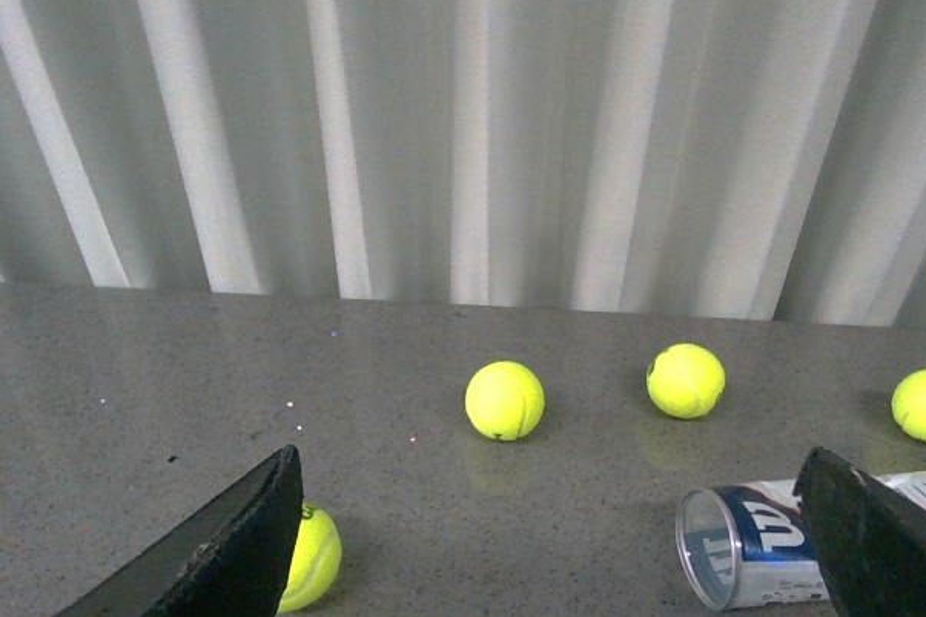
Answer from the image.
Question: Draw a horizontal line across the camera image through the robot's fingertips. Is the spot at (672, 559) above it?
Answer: No

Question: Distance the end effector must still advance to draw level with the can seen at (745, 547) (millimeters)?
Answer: 173 mm

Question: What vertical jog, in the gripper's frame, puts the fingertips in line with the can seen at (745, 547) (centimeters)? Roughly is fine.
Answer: Down by 21 cm

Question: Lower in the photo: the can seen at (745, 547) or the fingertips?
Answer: The can seen at (745, 547)

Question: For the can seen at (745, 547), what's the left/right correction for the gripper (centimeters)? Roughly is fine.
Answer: Right by 14 cm

